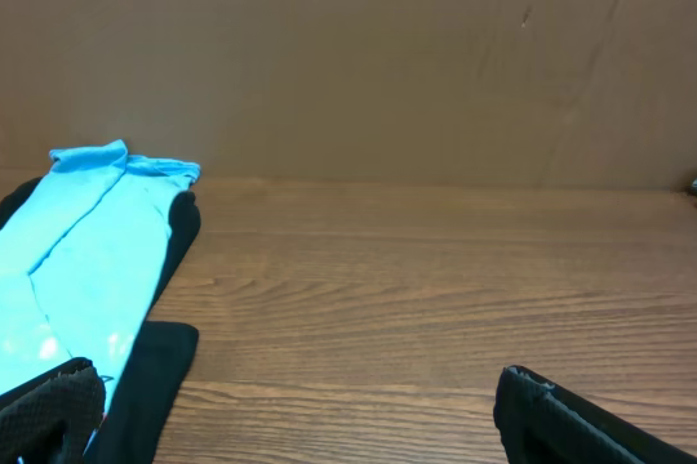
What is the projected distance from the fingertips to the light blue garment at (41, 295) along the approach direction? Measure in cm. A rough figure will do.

I'd say 22 cm.

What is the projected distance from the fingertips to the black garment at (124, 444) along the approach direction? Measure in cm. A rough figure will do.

I'd say 10 cm.

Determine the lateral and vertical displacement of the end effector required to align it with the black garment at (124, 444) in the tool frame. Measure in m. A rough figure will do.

The alignment correction needed for the black garment at (124, 444) in gripper coordinates is 0.10 m to the left and 0.15 m down.

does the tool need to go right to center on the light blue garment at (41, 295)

no

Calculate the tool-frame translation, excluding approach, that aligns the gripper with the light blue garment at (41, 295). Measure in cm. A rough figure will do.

You'd move 21 cm to the left and 13 cm down.

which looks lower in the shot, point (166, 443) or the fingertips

Point (166, 443) is lower in the shot.

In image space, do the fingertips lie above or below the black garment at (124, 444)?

The fingertips appear above the black garment at (124, 444) in the image.

